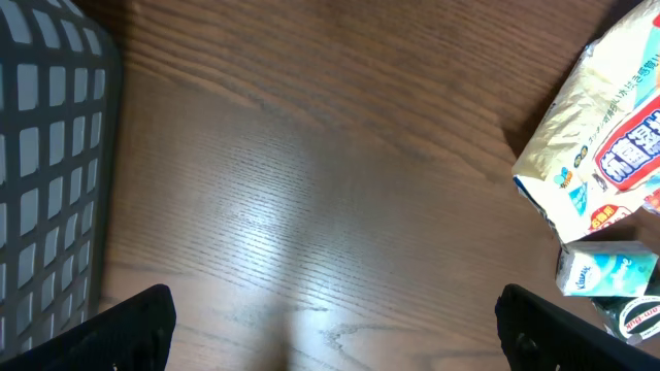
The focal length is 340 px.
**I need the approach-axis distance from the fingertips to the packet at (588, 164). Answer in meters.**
about 0.183 meters

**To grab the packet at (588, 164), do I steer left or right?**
right

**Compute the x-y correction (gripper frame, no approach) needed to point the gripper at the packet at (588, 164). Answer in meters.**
0.212 meters to the right, 0.032 meters down

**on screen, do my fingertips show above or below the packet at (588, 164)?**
below

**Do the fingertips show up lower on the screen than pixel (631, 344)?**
no

